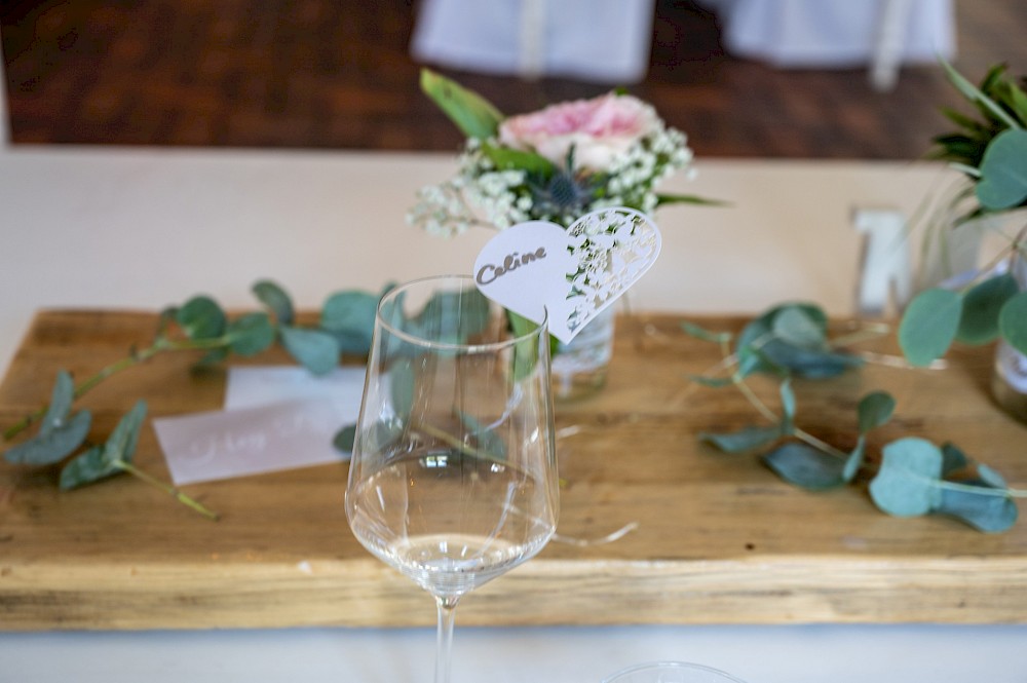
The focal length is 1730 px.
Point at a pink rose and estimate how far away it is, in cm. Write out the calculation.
Position in the image: (583, 129)
Edges: (499, 138), (659, 121)
Size in pixels = √((659 - 499)² + (138 - 121)²) = 161 px
Actual size ≈ 7.8 cm
Depth = focal length × actual size / size in pixels = 1730 × 7.8 / 161 = 83.8 cm
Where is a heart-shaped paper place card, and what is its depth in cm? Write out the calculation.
Position in the image: (567, 267)
Edges: (479, 288), (659, 242)
Size in pixels = √((659 - 479)² + (288 - 242)²) = 186 px
Actual size ≈ 7.3 cm
Depth = focal length × actual size / size in pixels = 1730 × 7.3 / 186 = 67.9 cm
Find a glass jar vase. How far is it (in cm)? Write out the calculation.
Position in the image: (584, 359)
Edges: (562, 400), (613, 307)
Size in pixels = √((613 - 562)² + (400 - 307)²) = 106 px
Actual size ≈ 5.4 cm
Depth = focal length × actual size / size in pixels = 1730 × 5.4 / 106 = 88.1 cm
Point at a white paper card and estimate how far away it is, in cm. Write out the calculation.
Position in the image: (264, 423)
Edges: (165, 456), (363, 390)
Size in pixels = √((363 - 165)² + (456 - 390)²) = 209 px
Actual size ≈ 10.3 cm
Depth = focal length × actual size / size in pixels = 1730 × 10.3 / 209 = 85.3 cm
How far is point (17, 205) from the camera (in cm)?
111.0
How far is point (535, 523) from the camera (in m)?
0.660
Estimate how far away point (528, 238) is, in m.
0.668
